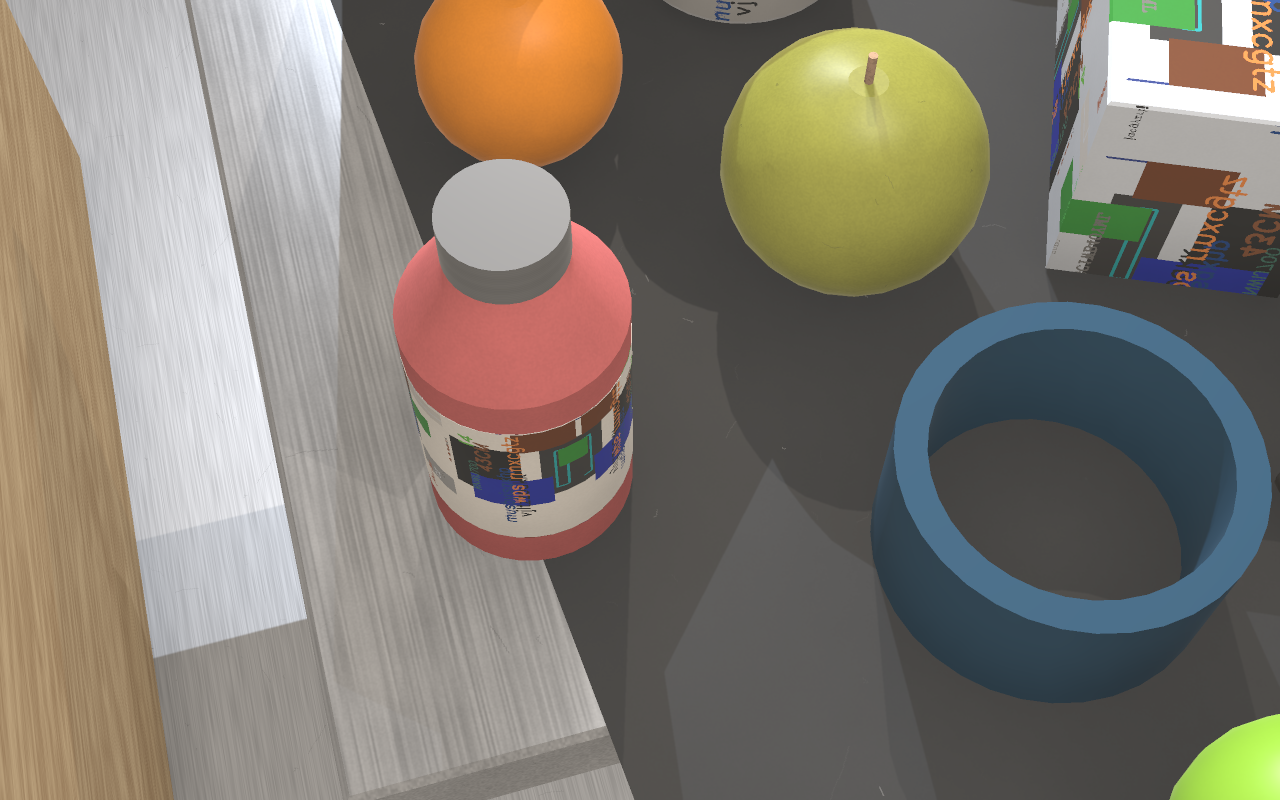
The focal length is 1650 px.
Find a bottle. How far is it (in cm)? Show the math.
Position in the image: (518, 364)
Edges: (401, 361), (631, 358)
Size in pixels = sqrt((631 - 401)^2 + (361 - 358)^2) = 230 px
Physical size ≈ 5.4 cm
Depth = focal length * physical size / size in pixels = 1650 * 5.4 / 230 = 38.7 cm
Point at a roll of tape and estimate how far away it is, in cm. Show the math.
Position in the image: (1107, 400)
Edges: (935, 657), (1182, 340)
Size in pixels = sqrt((1182 - 935)^2 + (657 - 340)^2) = 402 px
Physical size ≈ 10.4 cm
Depth = focal length * physical size / size in pixels = 1650 * 10.4 / 402 = 42.7 cm
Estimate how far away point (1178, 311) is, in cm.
48.7
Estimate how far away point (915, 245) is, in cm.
44.7
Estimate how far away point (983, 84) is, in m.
0.531
